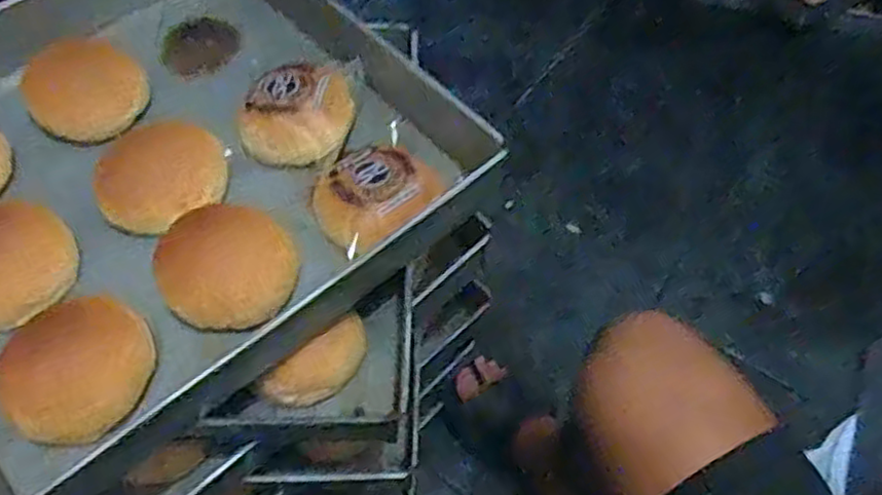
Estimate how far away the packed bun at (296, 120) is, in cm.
59.1
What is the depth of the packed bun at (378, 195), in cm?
54.7
